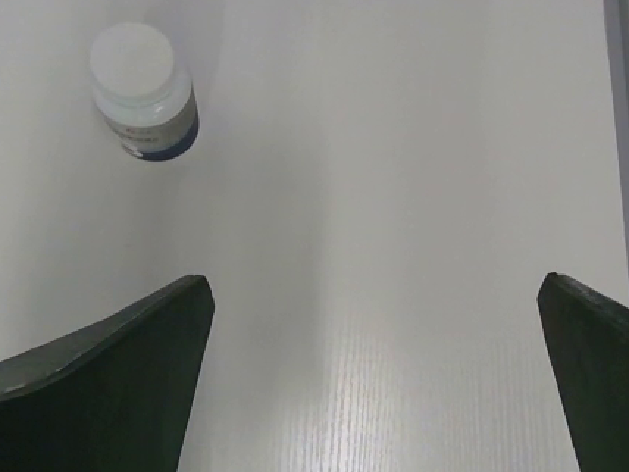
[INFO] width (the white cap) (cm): 3.8
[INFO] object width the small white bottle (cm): 4.8
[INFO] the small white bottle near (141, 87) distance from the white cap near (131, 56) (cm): 1.6
